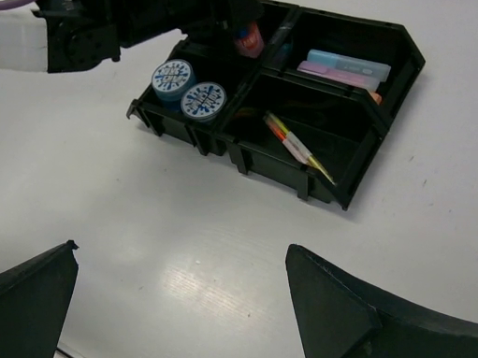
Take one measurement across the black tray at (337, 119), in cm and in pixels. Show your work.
True size ≈ 24.9 cm
Edges: (239, 170), (311, 9)
Size in the image = sqrt((311 - 239)^2 + (170 - 9)^2) = 176 px
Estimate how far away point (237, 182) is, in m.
0.512
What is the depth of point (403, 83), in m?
0.471
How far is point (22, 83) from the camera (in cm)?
73.7
